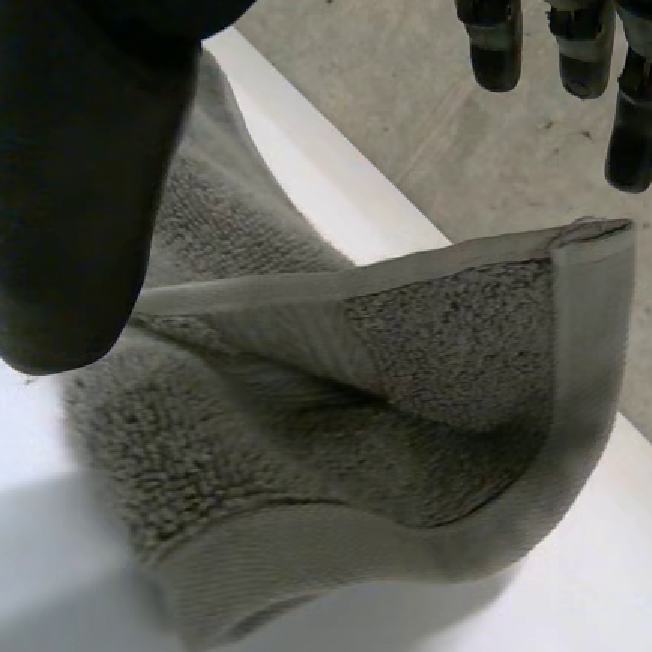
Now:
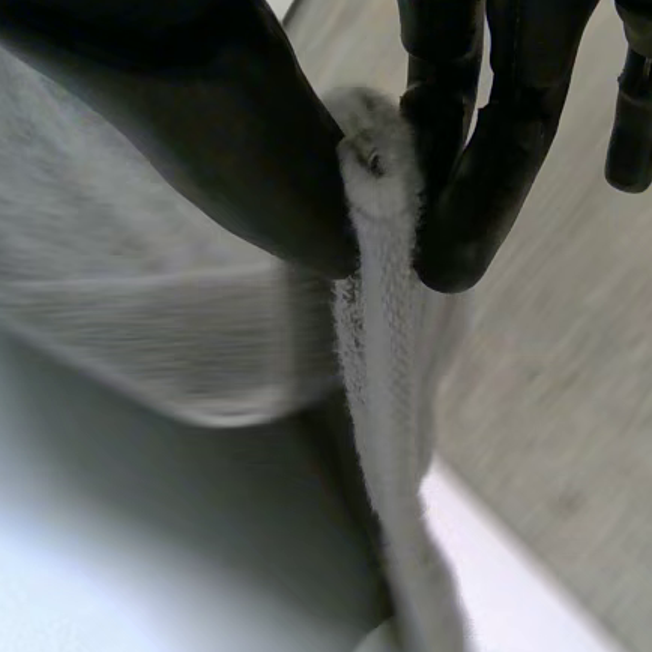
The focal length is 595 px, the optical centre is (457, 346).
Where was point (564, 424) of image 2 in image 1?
[575, 182]
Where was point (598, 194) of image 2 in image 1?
out of view
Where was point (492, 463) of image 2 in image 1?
[494, 226]
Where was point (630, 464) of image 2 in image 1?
[643, 223]
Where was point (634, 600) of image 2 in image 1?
[634, 357]
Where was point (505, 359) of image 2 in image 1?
[515, 113]
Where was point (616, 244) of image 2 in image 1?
out of view
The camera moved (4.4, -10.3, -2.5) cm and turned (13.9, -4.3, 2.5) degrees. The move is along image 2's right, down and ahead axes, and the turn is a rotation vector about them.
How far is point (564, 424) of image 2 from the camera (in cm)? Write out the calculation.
Match in image 1: (575, 182)
Lens distortion: small
With the camera's turn undone = (575, 182) rotated by (-13.9, 4.3, -2.5) degrees = (613, 323)
Parallax in y = 323 - 424 = -101 px
Pixels from centre = 323 - 346 = -23 px
Depth = (focal length * move down - pixels from centre * move ahead) / parallax = (595 * (-10.3) - (-23) * (-2.5)) / (-101) = (-6128.5 - 57.5) / (-101) = -6186 / (-101) = 61.2 cm
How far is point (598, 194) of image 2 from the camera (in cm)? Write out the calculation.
Match in image 1: out of view, so can't triangulate
Depth by eye: about 62.5 cm
